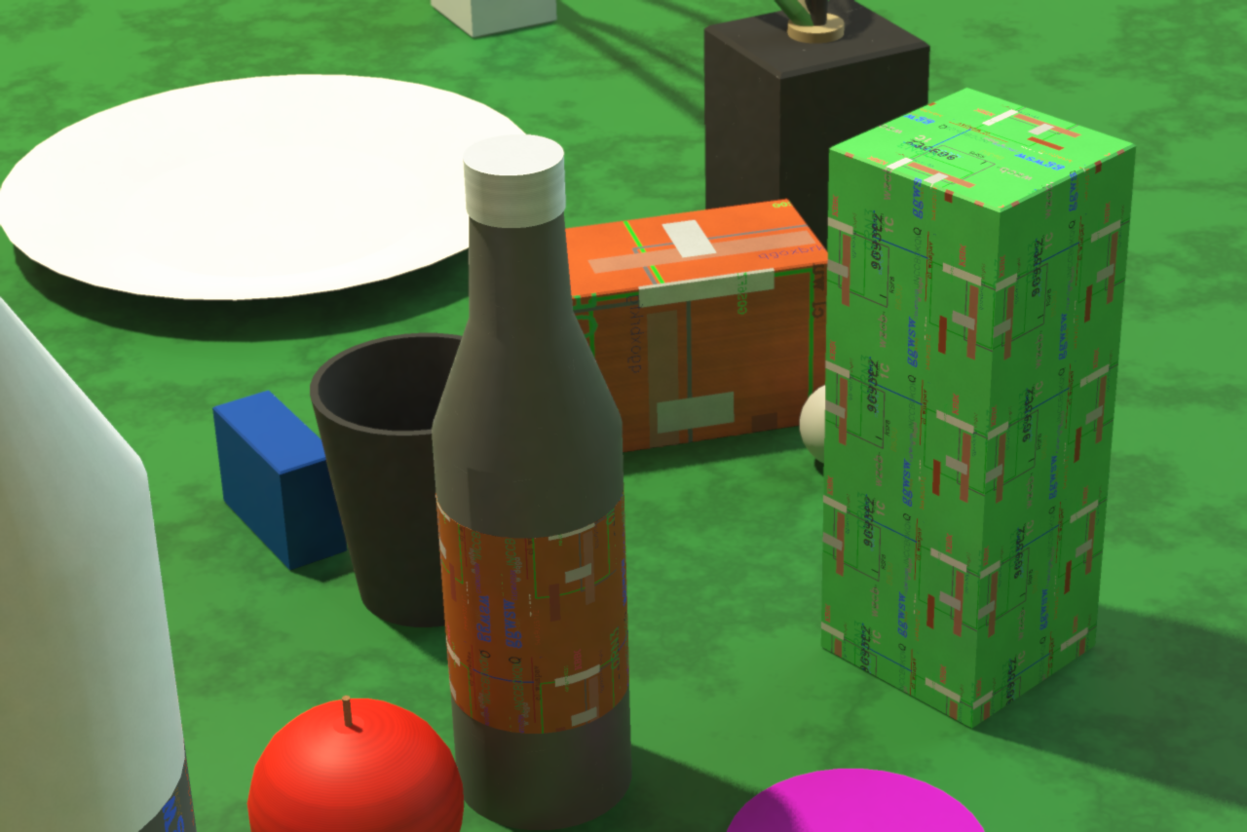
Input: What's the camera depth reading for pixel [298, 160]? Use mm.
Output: Around 1311 millimetres.
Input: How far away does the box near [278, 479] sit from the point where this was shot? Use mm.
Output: Around 961 millimetres.
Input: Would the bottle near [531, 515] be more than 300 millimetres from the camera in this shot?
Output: Yes.
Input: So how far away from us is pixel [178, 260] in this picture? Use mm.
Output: Around 1212 millimetres.
